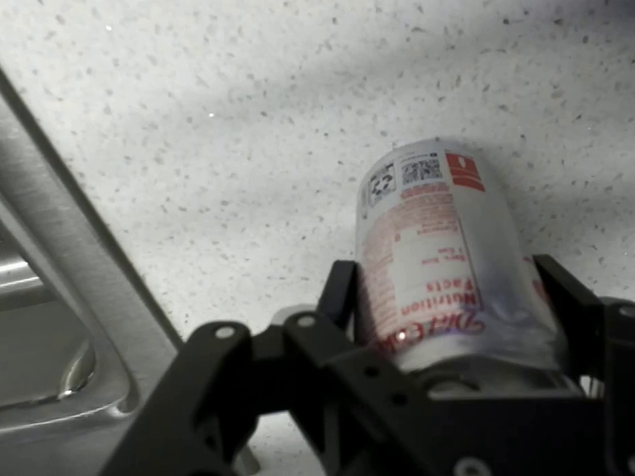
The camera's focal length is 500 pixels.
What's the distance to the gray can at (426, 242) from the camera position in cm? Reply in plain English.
The gray can at (426, 242) appears at a camera distance of 14.3 centimetres.

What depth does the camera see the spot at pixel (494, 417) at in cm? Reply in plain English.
From where the picture was taken, the spot at pixel (494, 417) is about 8.6 centimetres away.

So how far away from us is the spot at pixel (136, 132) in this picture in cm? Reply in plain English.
Seen from the camera, the spot at pixel (136, 132) lies at a depth of 19.6 centimetres.

